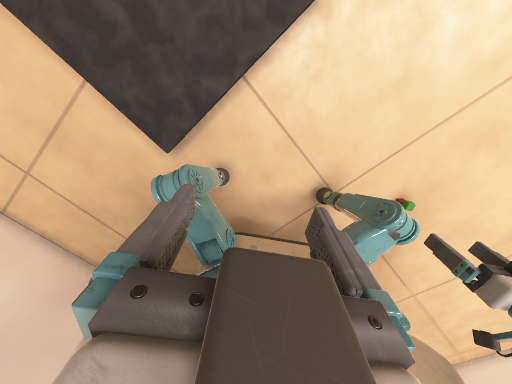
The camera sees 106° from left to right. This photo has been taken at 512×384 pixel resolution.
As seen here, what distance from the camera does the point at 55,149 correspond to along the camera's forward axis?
492mm

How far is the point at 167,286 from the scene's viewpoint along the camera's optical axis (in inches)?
2.47

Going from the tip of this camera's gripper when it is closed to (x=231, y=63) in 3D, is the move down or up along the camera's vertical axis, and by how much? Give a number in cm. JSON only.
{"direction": "up", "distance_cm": 27.0}

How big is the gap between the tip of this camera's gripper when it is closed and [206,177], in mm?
204

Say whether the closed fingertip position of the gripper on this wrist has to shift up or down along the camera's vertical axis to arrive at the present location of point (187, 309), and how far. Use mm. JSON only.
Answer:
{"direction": "down", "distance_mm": 20}

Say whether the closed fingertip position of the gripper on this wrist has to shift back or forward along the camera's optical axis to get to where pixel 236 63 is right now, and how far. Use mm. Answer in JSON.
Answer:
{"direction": "forward", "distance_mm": 222}

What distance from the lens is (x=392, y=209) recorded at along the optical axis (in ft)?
1.012

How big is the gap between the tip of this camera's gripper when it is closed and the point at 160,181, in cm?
18.8

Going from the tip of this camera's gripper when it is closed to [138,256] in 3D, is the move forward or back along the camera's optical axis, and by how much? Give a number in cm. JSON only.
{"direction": "back", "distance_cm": 7.7}

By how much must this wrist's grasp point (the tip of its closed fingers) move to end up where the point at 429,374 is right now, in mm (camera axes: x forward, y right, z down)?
(45, 185, 178)

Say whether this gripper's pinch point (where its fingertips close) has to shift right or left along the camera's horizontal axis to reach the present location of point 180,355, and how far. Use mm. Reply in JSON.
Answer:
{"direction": "left", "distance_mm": 17}

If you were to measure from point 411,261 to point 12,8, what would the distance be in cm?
117.6

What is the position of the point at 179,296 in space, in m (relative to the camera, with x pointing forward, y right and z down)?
(0.061, -0.024, 0.033)

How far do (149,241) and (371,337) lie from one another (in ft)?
0.308

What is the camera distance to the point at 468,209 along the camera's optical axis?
565 mm

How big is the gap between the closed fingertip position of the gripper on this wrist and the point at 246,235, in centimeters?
25.0

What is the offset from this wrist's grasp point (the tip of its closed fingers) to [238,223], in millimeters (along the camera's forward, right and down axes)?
(439, -53, 83)

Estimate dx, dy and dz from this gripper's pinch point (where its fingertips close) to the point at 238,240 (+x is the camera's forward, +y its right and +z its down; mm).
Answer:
(209, -32, 78)

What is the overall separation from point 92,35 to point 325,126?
0.504 meters

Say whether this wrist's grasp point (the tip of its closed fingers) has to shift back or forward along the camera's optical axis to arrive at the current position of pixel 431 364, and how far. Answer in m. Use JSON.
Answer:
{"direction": "forward", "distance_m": 0.056}
